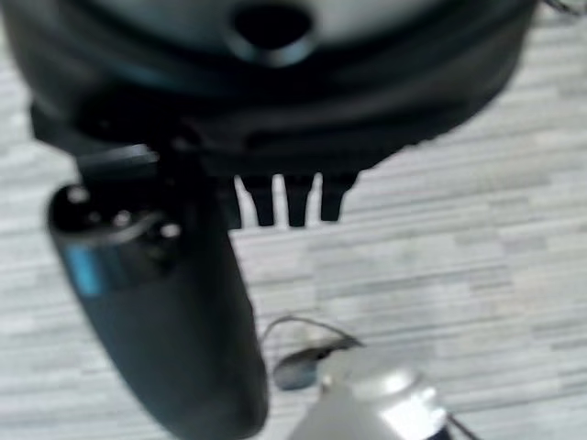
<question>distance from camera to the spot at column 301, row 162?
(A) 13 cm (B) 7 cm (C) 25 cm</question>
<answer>(B)</answer>
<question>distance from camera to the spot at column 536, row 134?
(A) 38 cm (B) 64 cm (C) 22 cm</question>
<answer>(B)</answer>
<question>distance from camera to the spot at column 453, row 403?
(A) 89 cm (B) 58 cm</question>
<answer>(B)</answer>
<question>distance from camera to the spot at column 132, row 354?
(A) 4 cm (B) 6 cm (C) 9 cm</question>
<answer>(B)</answer>
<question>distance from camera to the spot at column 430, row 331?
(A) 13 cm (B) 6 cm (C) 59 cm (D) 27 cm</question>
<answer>(C)</answer>
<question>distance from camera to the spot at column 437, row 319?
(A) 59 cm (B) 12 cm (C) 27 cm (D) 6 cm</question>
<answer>(A)</answer>
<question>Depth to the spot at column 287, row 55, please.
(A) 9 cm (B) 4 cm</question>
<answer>(B)</answer>
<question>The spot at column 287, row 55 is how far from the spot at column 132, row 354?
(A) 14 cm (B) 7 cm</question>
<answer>(B)</answer>
